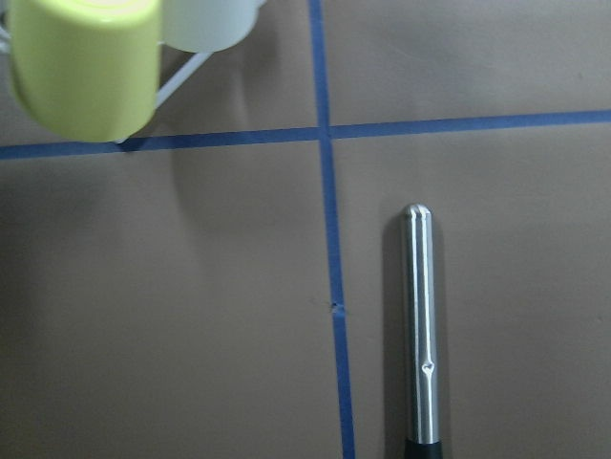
How far away does point 185,209 sit from the point where this was shot? Roughly is fine.
331 mm

What is the distance between the camera and point 37,288? Roughly is fine.
326 mm

Where along the depth axis is point 117,424, counting from the camera? Roughly is fine.
329 mm

Estimate depth: point 424,433. Roughly is fine.
327 mm

